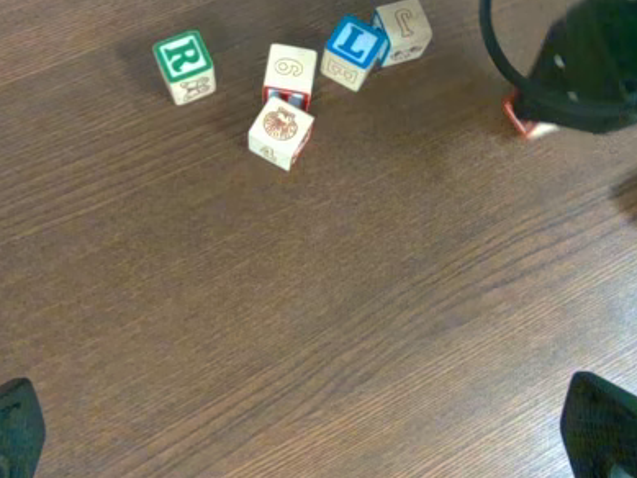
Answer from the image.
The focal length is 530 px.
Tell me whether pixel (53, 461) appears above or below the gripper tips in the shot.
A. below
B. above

A. below

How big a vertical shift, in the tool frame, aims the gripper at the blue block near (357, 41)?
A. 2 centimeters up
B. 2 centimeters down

A. 2 centimeters up

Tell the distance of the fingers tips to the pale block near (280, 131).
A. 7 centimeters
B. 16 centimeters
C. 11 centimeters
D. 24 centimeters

D. 24 centimeters

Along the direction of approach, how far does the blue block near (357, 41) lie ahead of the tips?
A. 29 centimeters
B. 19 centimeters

A. 29 centimeters

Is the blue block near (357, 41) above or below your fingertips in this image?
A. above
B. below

A. above

